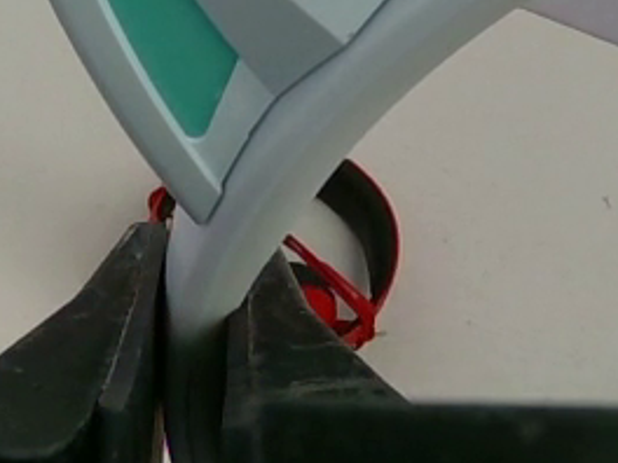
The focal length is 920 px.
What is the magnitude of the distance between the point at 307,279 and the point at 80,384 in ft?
1.512

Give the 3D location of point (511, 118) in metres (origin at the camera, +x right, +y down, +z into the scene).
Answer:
(0.160, -0.091, 0.741)

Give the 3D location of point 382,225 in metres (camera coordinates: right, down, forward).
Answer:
(0.048, -0.005, 0.617)

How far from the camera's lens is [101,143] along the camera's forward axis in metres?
0.646

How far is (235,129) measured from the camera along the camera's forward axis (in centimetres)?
9.3

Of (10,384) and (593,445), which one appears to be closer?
(593,445)

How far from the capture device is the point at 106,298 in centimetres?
10.6

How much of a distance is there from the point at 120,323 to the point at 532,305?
1.933 feet

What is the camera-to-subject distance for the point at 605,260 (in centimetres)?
69.0

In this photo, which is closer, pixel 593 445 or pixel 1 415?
pixel 593 445

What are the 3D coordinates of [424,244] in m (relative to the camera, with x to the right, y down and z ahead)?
(0.081, 0.008, 0.664)

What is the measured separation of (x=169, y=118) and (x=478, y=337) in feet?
1.856

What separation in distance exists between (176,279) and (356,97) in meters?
0.034

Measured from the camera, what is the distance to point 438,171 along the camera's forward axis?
2.290 ft

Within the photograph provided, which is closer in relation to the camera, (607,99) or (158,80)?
(158,80)

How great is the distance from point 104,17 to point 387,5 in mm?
26

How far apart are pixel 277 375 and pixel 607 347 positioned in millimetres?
607

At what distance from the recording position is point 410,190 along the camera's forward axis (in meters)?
0.685

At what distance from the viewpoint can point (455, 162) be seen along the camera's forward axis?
0.706 metres

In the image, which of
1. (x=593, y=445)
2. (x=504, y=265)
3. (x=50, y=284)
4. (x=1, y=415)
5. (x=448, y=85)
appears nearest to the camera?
(x=593, y=445)

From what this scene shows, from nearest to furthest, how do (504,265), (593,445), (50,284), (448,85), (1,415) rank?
(593,445) < (1,415) < (50,284) < (504,265) < (448,85)

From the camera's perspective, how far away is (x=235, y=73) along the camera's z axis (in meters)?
0.089

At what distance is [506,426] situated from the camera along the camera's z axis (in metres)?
0.037
